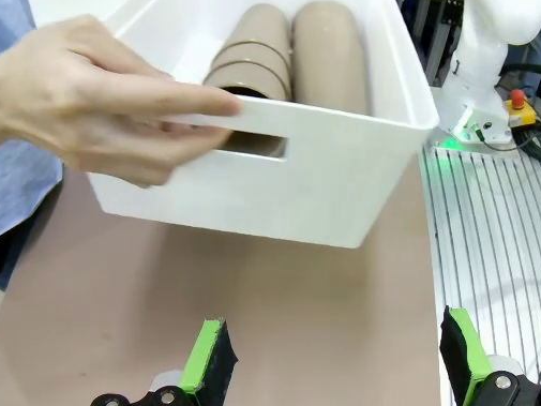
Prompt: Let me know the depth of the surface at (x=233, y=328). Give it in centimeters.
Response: Roughly 44.7 cm.

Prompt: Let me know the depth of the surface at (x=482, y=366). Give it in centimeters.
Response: Roughly 9.0 cm.

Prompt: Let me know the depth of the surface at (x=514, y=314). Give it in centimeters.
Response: Roughly 58.4 cm.

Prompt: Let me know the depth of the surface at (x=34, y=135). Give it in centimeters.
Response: Roughly 19.2 cm.

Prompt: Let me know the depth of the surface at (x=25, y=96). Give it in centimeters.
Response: Roughly 17.8 cm.

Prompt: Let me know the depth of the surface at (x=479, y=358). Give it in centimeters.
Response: Roughly 9.4 cm.

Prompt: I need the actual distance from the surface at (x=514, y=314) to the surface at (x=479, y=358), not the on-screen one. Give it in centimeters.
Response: Roughly 64.1 cm.

